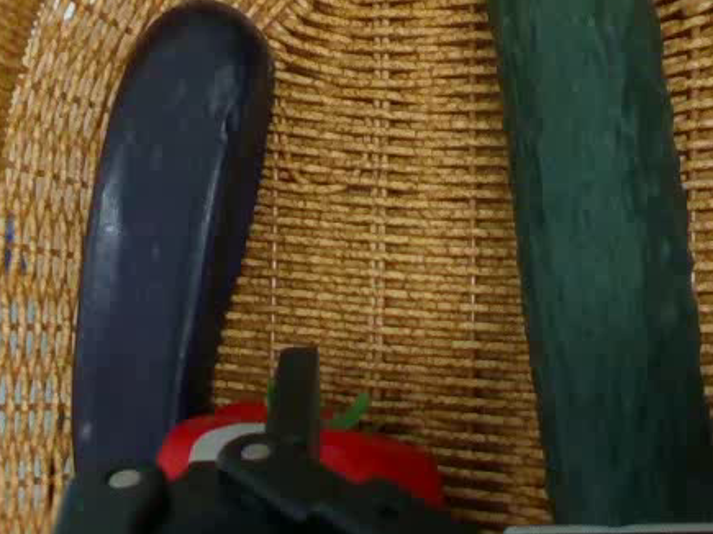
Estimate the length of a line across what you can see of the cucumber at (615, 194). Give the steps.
True size: about 3.6 cm
Opposite edges: (515, 206), (683, 186)
Size in the image = sqrt((683 - 515)^2 + (206 - 186)^2) = 169 px
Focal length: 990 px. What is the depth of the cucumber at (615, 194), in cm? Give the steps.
Distance from the camera = focal length * true size / size in the image = 990 * 3.6 / 169 = 21.1 cm
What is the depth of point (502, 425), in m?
0.261
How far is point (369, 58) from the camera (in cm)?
28.5
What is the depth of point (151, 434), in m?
0.256
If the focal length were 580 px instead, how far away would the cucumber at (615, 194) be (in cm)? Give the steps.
Distance from the camera = focal length * true size / size in the image = 580 * 3.6 / 169 = 12.4 cm
